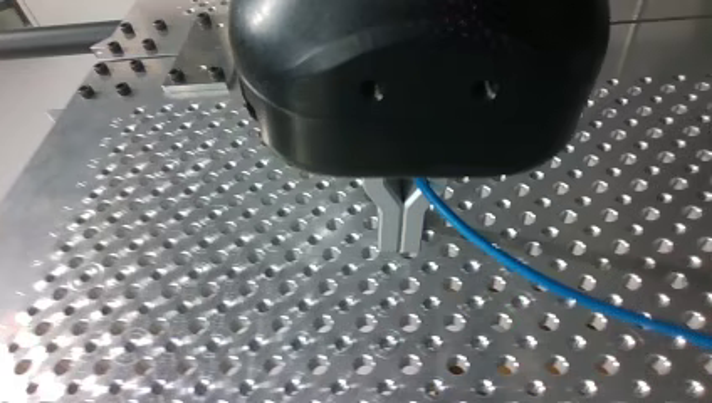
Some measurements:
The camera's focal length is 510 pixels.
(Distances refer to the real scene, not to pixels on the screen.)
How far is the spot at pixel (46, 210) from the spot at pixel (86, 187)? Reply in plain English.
From the spot at pixel (46, 210) to the spot at pixel (86, 187) it is 2.6 cm.
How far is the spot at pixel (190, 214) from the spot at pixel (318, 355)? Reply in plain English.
From the spot at pixel (190, 214) to the spot at pixel (318, 355) it is 12.0 cm.
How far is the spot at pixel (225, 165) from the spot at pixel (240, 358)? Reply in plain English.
From the spot at pixel (225, 165) to the spot at pixel (240, 358) it is 13.2 cm.
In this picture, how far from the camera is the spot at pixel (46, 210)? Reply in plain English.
The z-distance from the camera to the spot at pixel (46, 210) is 30.8 cm.
